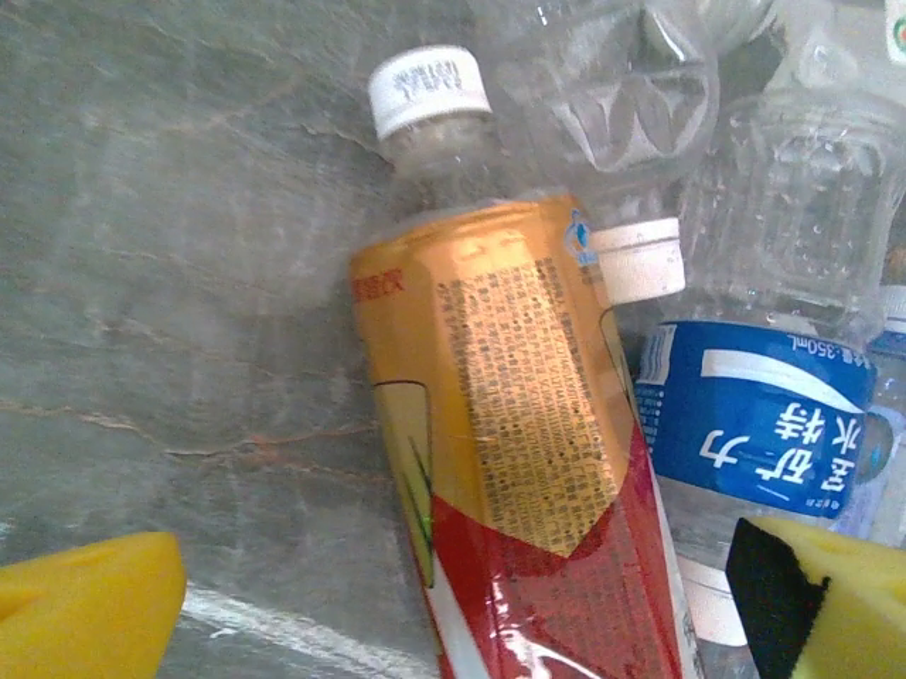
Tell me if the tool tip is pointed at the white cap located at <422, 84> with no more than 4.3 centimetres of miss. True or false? false
